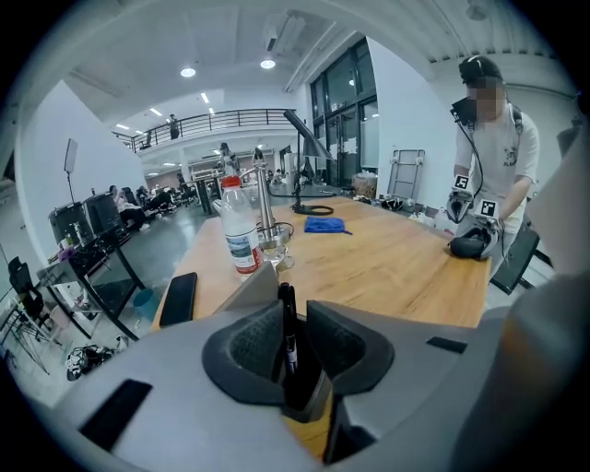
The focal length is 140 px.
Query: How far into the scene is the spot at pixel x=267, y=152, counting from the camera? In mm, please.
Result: 4793 mm
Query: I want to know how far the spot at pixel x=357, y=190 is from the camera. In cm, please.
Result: 329.8 cm
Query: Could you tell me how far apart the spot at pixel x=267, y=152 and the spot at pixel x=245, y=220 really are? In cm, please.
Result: 557.7 cm
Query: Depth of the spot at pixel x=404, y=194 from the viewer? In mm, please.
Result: 2226 mm
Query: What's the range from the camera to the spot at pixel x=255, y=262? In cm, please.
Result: 27.5 cm
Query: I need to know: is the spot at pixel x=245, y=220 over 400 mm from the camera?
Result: No
